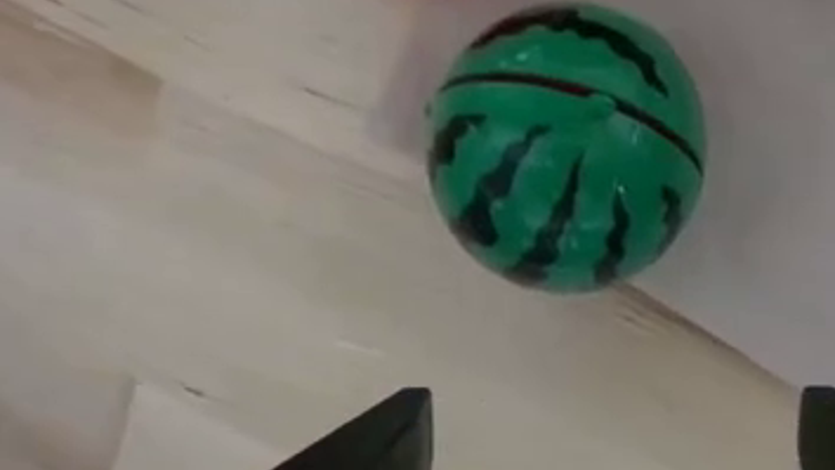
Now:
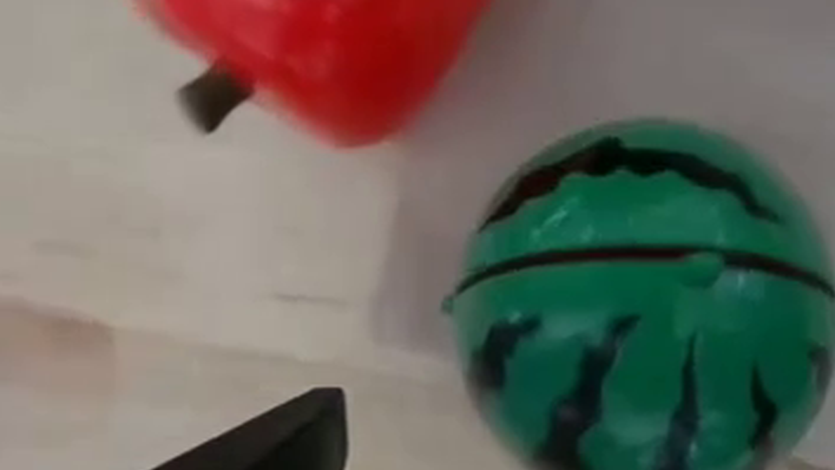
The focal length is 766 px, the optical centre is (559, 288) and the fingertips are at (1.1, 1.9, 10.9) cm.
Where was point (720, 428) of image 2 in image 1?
[586, 224]
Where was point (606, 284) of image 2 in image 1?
[536, 104]
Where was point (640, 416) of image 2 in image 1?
[534, 201]
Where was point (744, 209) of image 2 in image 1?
[642, 77]
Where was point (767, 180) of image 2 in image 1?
[668, 64]
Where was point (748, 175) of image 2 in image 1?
[656, 58]
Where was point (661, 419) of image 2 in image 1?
[547, 206]
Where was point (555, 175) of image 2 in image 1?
[525, 23]
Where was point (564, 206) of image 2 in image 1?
[528, 50]
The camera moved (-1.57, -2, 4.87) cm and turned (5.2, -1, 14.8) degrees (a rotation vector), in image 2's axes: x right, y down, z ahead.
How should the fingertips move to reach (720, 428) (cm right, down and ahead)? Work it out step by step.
Match in image 1: (586, 224)
Lens distortion: small
Without the rotation = (586, 224) rotated by (-5.2, 1, -14.8) degrees = (591, 286)
Shift in y = 286 − 428 = -142 px
Pixels from centre = 286 − 288 = -2 px
Depth = (focal length × move down − pixels from centre × move ahead) ÷ shift = (766 × (-2) − (-2) × 4.87) ÷ (-142) = (-1532 − (-9.74)) ÷ (-142) = -1522.26 ÷ (-142) = 10.7 cm
Right of the camera = (x − centre x) × depth ÷ focal length = (720 − 559) × 10.7 ÷ 766 = 2.2 cm
Down from the camera = (y − centre y) × depth ÷ focal length = (428 − 288) × 10.7 ÷ 766 = 2.0 cm
Offset = (right, down, depth) − fingertips = (2.2, 2.0, 10.7) − (1.1, 1.9, 10.9) = (1.1, 0.1, -0.2) cm
If I closed now, would that point be between the fingertips? yes
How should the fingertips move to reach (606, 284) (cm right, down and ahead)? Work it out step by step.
Match in image 1: (536, 104)
Lens distortion: small
Without the rotation = (536, 104) rotated by (-5.2, 1, -14.8) degrees = (513, 186)
Shift in y = 186 − 284 = -98 px
Pixels from centre = 186 − 288 = -102 px
Depth = (focal length × move down − pixels from centre × move ahead) ÷ shift = (766 × (-2) − (-102) × 4.87) ÷ (-98) = (-1532 − (-496.74)) ÷ (-98) = -1035.26 ÷ (-98) = 10.6 cm
Right of the camera = (x − centre x) × depth ÷ focal length = (606 − 559) × 10.6 ÷ 766 = 0.7 cm
Down from the camera = (y − centre y) × depth ÷ focal length = (284 − 288) × 10.6 ÷ 766 = -0.1 cm
Offset = (right, down, depth) − fingertips = (0.7, -0.1, 10.6) − (1.1, 1.9, 10.9) = (-0.4, -2.0, -0.3) cm
If I closed now, would that point be between the fingertips? no
